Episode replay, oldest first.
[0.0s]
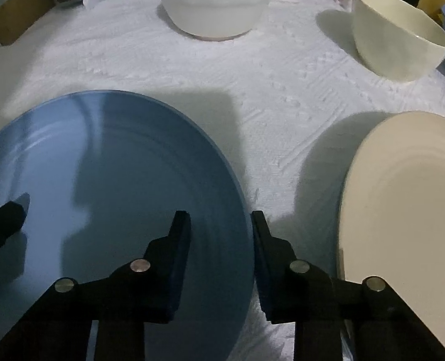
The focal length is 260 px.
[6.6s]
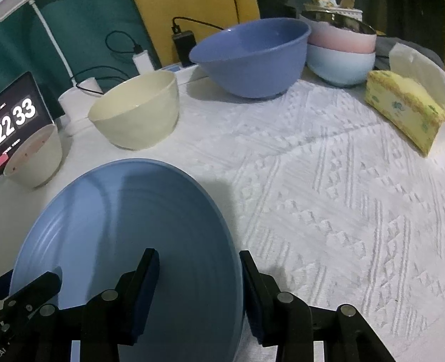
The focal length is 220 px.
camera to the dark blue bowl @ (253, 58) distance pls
Close to 19.2 cm.

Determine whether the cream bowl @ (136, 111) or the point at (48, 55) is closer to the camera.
The cream bowl @ (136, 111), by the look of it.

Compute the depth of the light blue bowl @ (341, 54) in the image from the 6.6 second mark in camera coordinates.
Looks like 21.5 cm.

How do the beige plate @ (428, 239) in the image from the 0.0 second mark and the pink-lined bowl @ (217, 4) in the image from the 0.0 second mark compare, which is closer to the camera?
The beige plate sits closer.

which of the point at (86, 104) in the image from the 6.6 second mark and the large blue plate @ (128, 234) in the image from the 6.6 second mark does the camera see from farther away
I think the point at (86, 104) in the image from the 6.6 second mark.

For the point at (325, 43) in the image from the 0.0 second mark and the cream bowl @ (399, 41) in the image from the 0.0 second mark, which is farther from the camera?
The point at (325, 43) in the image from the 0.0 second mark is more distant.

